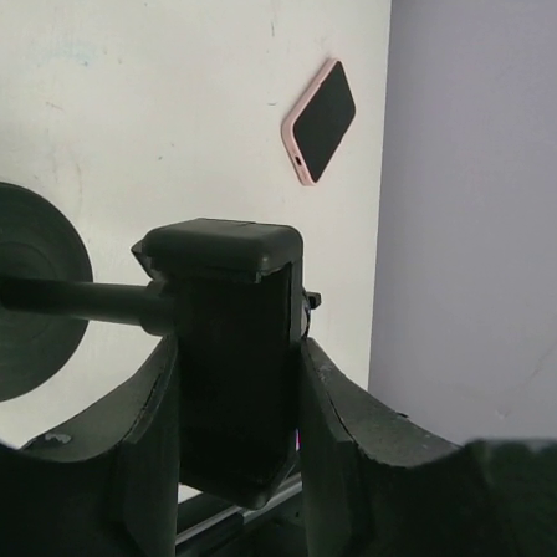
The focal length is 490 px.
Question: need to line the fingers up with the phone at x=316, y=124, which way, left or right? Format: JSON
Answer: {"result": "right"}

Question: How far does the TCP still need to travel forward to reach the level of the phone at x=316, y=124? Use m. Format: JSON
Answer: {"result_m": 0.373}

